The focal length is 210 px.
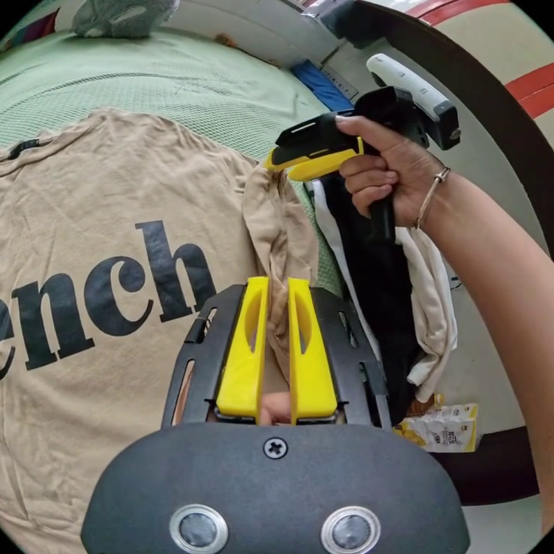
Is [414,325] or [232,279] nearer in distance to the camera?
[232,279]

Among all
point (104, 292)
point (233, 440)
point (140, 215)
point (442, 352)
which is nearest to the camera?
point (233, 440)

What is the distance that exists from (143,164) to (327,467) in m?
0.300

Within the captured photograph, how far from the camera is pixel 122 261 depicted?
0.160 metres

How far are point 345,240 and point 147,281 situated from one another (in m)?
0.269

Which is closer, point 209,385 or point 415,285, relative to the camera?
point 209,385

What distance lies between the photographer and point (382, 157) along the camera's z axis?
0.152m

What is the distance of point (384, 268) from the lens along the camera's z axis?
0.278 metres

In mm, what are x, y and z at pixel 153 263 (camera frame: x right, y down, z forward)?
(-118, -14, 177)

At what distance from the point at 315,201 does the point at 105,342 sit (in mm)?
338

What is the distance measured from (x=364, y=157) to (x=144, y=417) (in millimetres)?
299

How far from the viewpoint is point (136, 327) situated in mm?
152

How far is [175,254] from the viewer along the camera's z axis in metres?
0.192

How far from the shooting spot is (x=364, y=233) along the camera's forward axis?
0.948ft

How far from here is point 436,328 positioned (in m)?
0.242

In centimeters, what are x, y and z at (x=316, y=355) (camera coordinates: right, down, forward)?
(1.6, 3.1, 7.7)

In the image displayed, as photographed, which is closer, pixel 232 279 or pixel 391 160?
pixel 391 160

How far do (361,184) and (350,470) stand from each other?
200 mm

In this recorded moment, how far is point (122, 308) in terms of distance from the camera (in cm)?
14.9

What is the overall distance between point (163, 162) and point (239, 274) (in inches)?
6.73

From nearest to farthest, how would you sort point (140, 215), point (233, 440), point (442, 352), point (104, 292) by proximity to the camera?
point (233, 440) → point (104, 292) → point (140, 215) → point (442, 352)

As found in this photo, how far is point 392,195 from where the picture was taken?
16.5cm

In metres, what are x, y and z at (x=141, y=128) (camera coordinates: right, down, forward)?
(-0.184, -0.205, 0.205)
